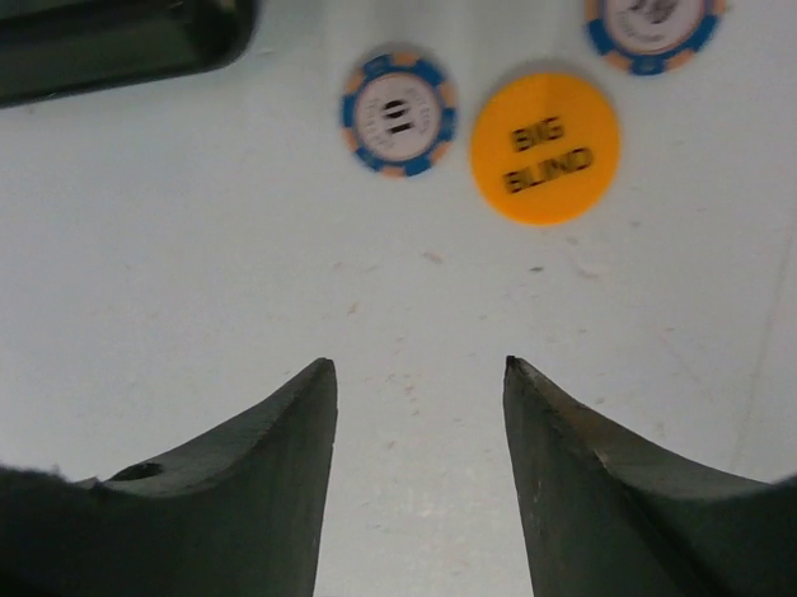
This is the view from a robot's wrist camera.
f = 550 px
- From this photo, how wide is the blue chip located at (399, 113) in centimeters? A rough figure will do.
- 4 cm
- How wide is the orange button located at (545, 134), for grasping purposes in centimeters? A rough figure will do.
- 5 cm
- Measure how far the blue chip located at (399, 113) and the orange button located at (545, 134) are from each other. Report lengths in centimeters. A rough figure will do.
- 5 cm
